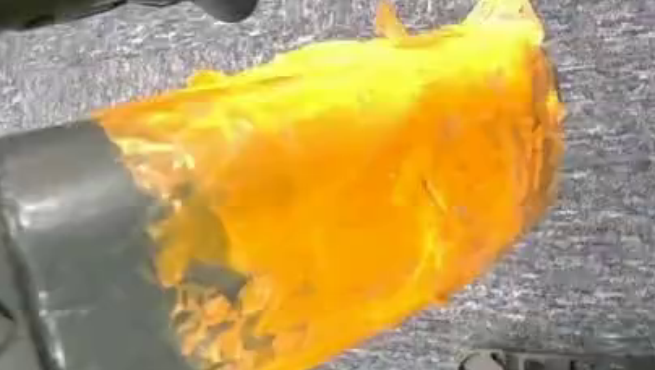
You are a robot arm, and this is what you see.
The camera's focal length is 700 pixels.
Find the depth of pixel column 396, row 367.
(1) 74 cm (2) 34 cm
1
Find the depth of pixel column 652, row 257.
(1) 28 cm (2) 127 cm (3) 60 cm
3
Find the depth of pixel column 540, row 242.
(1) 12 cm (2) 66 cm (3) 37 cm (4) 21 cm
2
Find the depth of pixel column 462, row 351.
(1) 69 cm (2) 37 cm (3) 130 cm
1
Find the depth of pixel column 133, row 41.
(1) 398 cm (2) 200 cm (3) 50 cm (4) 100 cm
4
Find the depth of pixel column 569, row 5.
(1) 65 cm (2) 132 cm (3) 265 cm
1
